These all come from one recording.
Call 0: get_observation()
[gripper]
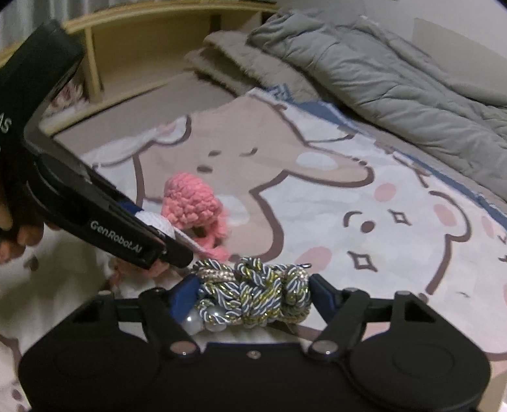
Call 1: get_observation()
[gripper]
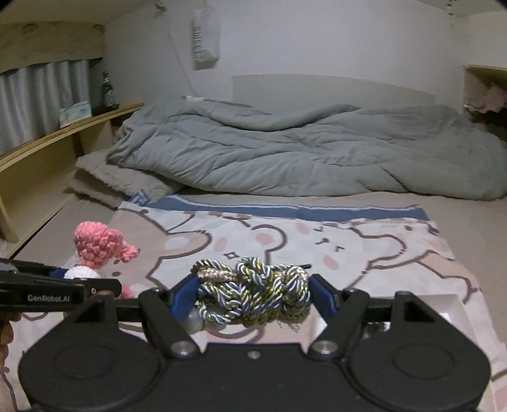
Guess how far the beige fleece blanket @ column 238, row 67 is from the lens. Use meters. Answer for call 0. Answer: 0.628
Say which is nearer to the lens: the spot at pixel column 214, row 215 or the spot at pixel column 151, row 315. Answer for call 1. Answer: spot at pixel column 151, row 315
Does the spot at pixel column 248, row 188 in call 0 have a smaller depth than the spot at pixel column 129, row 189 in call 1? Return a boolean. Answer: true
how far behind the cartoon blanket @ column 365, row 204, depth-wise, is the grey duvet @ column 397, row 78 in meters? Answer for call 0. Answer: 0.207
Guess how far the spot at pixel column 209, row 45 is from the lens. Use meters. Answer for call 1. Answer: 1.012
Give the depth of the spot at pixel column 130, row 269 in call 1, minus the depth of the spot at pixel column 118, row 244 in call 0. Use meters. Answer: 0.391
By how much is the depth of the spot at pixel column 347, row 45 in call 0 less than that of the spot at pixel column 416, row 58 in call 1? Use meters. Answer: 0.379
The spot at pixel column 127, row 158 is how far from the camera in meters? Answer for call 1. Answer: 0.760
